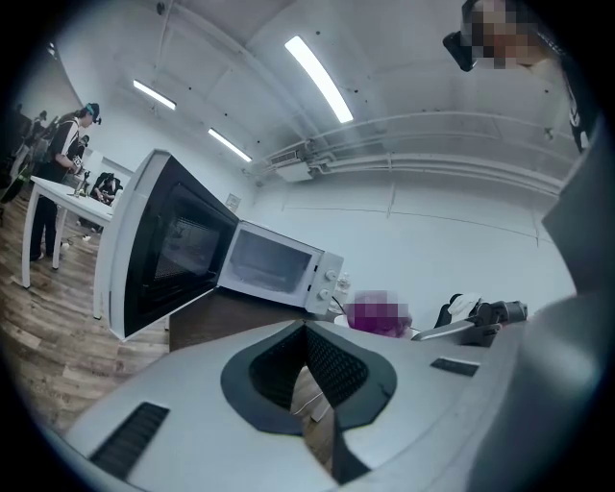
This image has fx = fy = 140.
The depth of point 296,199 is 3.5 metres.
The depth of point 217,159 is 3.4 metres.
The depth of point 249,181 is 4.4 metres.
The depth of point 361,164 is 2.2 metres.
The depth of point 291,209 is 3.5 metres.
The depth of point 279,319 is 0.4 metres.
